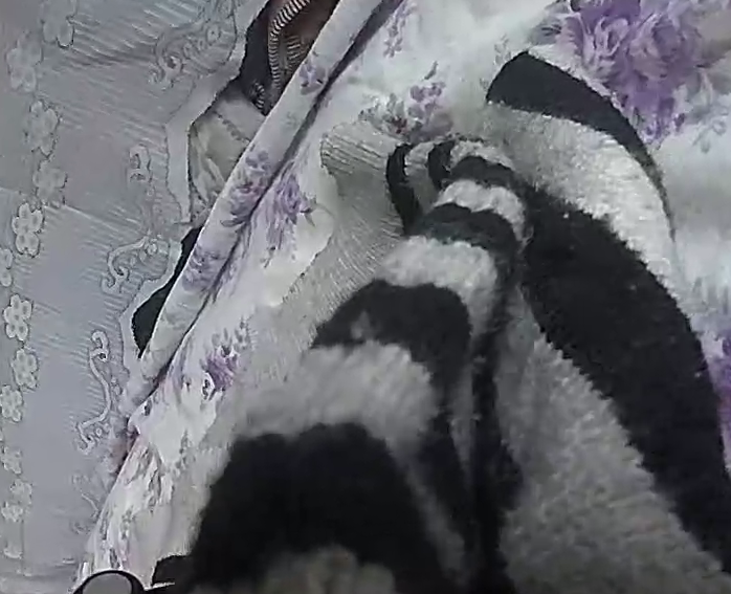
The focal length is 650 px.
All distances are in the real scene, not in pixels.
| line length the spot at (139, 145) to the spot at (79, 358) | 26.6 cm |
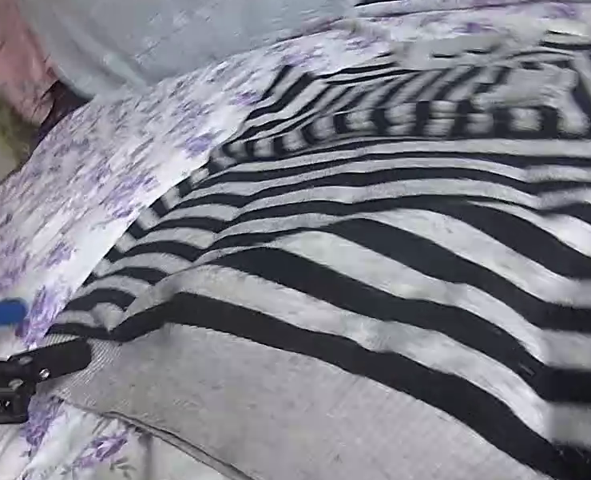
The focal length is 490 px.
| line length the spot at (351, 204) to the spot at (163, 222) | 17.4 cm |
